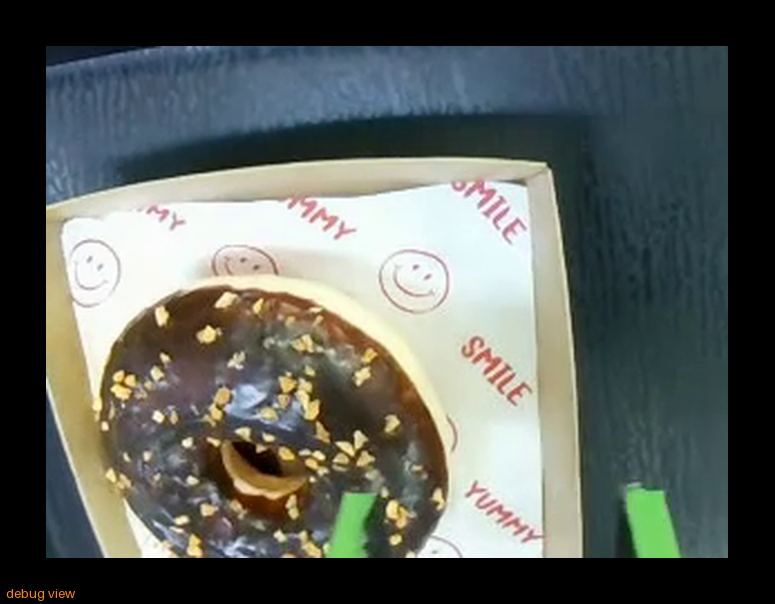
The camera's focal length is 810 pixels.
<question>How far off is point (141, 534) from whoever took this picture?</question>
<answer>22.3 cm</answer>
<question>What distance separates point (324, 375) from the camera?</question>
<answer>18.1 cm</answer>
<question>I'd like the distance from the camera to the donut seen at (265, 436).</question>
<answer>18.8 cm</answer>
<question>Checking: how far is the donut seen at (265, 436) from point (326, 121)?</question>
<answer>7.7 cm</answer>
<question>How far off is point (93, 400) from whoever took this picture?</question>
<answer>20.6 cm</answer>
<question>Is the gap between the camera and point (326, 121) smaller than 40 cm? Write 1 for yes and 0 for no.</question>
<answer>1</answer>
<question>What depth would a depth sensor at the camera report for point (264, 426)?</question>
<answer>18.7 cm</answer>
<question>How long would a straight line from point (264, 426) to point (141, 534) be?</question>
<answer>6.8 cm</answer>
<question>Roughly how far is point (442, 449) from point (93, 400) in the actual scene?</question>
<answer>9.3 cm</answer>
